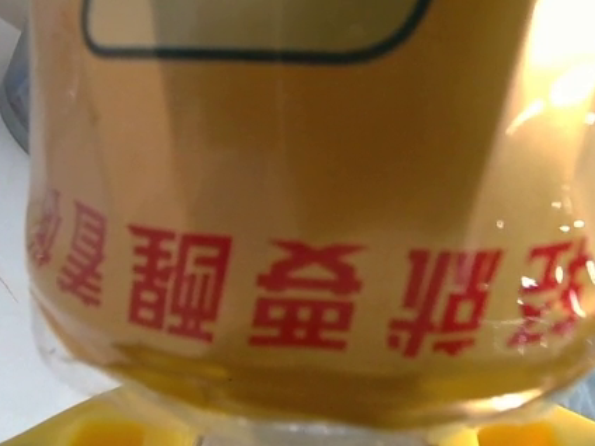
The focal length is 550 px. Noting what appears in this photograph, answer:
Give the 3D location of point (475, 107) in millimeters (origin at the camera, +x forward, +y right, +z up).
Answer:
(47, 15, 10)

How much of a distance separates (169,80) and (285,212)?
16mm

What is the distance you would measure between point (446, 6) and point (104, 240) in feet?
0.129

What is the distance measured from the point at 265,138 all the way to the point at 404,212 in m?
0.014

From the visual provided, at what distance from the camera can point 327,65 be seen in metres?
0.046

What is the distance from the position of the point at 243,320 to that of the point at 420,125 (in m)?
0.024

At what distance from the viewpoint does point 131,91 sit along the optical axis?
51 mm

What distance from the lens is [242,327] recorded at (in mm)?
52

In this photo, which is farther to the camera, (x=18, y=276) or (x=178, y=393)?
(x=18, y=276)

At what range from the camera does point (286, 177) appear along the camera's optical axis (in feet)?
0.161

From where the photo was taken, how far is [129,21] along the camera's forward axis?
0.049 m

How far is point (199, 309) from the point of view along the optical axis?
2.08 inches

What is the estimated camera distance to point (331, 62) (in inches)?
1.79

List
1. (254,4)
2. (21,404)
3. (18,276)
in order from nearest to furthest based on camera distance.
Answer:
(254,4) < (21,404) < (18,276)

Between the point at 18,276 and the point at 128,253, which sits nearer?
the point at 128,253

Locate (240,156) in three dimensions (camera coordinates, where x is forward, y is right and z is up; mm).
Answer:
(49, -5, 6)

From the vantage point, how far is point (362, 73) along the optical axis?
4.6 cm

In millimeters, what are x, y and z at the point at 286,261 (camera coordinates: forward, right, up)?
(51, -1, -3)

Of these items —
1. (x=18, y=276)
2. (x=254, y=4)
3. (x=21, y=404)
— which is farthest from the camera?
(x=18, y=276)

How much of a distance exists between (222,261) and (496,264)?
0.026 metres

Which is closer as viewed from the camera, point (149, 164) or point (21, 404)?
point (149, 164)

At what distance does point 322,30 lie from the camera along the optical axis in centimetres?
4.5
